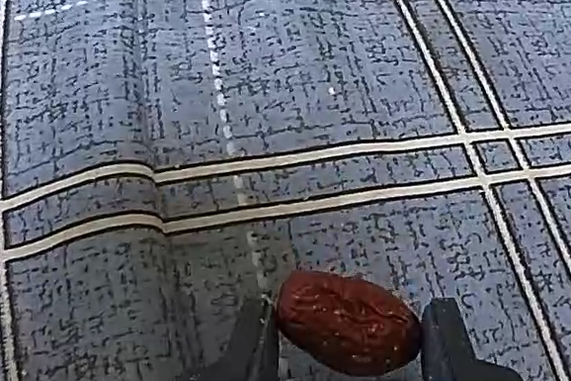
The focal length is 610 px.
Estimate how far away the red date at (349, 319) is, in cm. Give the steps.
Physical size ~ 1.9 cm
Opposite edges: (330, 368), (365, 280)
Size in pixels = sqrt((365 - 330)**2 + (368 - 280)**2) = 95 px
Distance = focal length * physical size / size in pixels = 610 * 1.9 / 95 = 12.2 cm
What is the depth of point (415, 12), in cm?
20.7
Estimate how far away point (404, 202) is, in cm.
16.6
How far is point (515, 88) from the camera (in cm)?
19.7
